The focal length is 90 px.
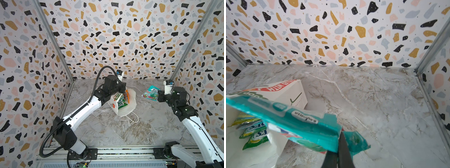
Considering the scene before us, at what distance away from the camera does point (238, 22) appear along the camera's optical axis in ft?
1.661

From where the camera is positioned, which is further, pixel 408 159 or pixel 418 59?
pixel 418 59

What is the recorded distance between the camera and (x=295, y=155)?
0.337 meters

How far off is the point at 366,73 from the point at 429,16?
0.318 m

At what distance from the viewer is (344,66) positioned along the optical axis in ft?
1.970

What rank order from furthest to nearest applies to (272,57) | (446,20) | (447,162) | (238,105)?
(272,57) → (446,20) → (447,162) → (238,105)

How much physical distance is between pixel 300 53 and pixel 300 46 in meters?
0.055

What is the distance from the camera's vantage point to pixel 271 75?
0.609 meters

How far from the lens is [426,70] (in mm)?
499

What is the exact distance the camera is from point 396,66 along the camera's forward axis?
21.71 inches

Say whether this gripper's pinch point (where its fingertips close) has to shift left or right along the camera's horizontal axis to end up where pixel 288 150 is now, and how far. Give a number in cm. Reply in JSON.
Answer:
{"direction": "left", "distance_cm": 18.2}

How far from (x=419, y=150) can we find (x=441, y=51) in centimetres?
40.1

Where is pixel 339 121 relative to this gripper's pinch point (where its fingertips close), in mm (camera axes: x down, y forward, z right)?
(96, 297, 8)

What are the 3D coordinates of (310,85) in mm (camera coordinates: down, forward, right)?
(11, 521, -152)

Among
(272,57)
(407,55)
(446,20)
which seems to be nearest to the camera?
(446,20)

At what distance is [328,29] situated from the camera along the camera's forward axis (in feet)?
1.522

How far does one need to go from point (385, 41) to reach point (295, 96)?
18.49 inches

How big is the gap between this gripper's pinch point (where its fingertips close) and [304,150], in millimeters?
330

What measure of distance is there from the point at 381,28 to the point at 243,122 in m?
0.617

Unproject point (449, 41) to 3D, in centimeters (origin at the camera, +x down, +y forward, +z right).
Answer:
(-16.2, 38.6, 45.6)

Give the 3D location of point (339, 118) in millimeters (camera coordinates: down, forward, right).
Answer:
(135, 398, 6)

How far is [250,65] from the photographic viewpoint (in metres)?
0.700

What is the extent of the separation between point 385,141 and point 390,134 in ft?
0.106

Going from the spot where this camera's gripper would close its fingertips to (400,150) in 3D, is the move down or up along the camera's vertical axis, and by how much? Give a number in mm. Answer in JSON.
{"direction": "down", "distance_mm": 158}

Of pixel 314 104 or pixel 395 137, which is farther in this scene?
pixel 314 104

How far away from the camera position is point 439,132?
0.335 meters

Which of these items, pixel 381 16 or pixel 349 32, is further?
pixel 349 32
